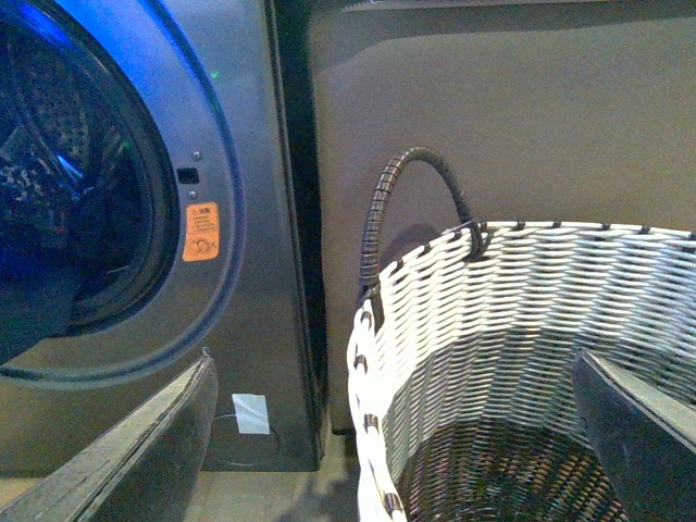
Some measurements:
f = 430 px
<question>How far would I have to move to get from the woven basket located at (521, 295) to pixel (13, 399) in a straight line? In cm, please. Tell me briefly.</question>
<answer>Approximately 64.4 cm.</answer>
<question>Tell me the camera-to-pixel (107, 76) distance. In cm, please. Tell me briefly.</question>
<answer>36.0 cm.</answer>
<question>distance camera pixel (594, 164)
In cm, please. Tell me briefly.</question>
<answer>About 38.4 cm.</answer>
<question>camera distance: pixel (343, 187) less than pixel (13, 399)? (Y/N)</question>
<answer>Y.</answer>
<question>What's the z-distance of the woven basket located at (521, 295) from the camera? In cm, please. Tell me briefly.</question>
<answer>41.2 cm or so.</answer>
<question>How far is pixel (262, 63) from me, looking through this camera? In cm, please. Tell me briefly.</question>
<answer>About 34.5 cm from the camera.</answer>
